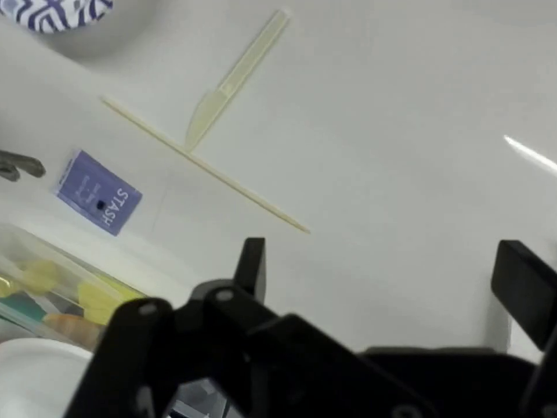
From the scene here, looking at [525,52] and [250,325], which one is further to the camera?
[525,52]

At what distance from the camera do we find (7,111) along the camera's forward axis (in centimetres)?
42.2

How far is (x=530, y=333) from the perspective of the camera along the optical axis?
0.131m

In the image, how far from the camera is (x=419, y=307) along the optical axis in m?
0.398

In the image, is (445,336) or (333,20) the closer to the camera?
(333,20)

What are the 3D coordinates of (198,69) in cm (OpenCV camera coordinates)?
(-6.6, -11.5, 35.6)

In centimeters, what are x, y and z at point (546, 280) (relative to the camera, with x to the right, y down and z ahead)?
(8.0, 2.1, 12.4)

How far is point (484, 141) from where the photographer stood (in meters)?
0.320

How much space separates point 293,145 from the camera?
14.29 inches

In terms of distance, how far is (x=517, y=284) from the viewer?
140mm

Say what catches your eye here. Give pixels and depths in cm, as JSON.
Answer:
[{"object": "desk", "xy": [387, 144], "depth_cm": 34.1}, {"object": "knife", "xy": [231, 86], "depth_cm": 35.5}, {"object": "purple packet", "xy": [98, 193], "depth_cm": 43.5}, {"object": "chopstick", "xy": [214, 171], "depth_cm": 39.4}]

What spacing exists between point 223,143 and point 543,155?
0.258 m

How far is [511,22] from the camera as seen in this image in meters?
0.283

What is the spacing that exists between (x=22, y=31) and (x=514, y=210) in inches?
17.43

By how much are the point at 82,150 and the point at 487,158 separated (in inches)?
14.35

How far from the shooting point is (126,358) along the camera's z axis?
9.2cm

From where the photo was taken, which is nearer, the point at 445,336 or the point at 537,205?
the point at 537,205

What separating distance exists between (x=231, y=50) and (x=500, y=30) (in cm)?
19.7
